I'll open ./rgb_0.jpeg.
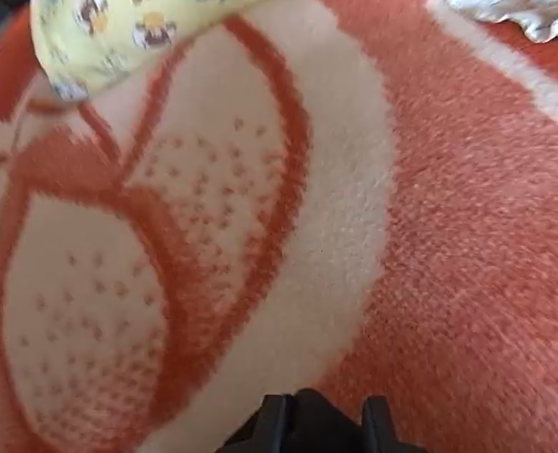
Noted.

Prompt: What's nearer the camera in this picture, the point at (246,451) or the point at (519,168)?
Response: the point at (246,451)

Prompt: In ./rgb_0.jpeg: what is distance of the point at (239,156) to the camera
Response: 10.0 inches

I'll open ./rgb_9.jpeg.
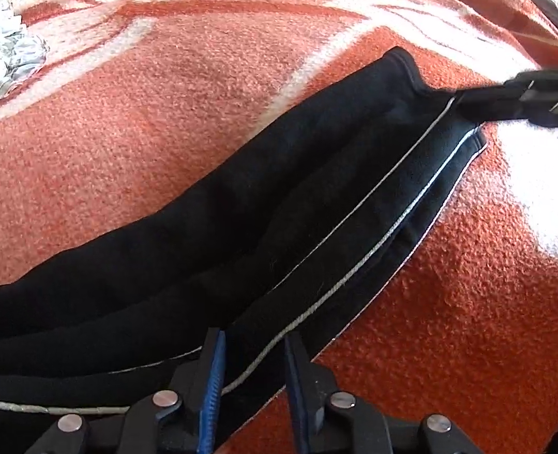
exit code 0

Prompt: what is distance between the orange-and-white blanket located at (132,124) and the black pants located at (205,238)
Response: 4.7 inches

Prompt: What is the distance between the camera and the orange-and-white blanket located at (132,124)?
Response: 8.2 inches

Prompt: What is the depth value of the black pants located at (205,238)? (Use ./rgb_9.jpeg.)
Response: 6.2 inches

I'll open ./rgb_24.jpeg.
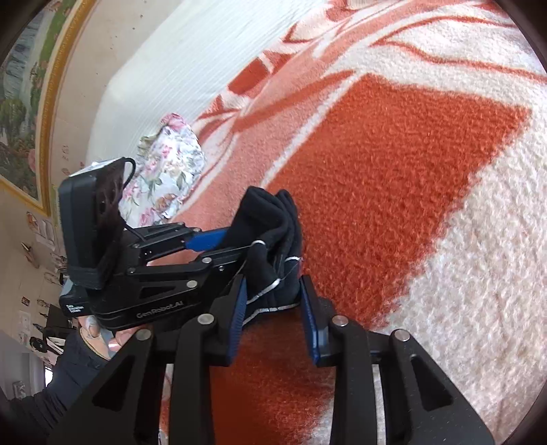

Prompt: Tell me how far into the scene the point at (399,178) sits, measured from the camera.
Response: 4.0 inches

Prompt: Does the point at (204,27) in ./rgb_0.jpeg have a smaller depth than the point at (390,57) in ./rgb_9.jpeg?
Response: no

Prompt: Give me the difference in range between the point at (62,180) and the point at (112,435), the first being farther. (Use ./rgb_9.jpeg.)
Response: 4.6 inches

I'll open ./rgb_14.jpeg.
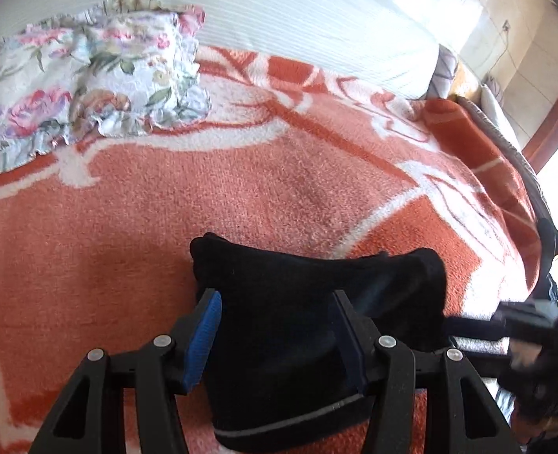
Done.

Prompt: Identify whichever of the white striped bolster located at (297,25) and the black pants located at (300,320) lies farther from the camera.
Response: the white striped bolster

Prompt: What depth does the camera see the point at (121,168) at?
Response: 8.8 inches

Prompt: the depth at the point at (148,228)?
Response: 8.0 inches

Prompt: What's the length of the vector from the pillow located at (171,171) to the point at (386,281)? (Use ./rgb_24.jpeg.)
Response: 20.9 inches

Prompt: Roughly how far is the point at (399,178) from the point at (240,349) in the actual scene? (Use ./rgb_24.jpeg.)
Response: 6.7 inches

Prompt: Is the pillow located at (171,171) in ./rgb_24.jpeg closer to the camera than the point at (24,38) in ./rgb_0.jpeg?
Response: no

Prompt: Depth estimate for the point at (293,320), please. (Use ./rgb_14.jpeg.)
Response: 6.0 inches

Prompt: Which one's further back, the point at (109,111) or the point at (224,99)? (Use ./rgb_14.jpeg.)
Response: the point at (224,99)

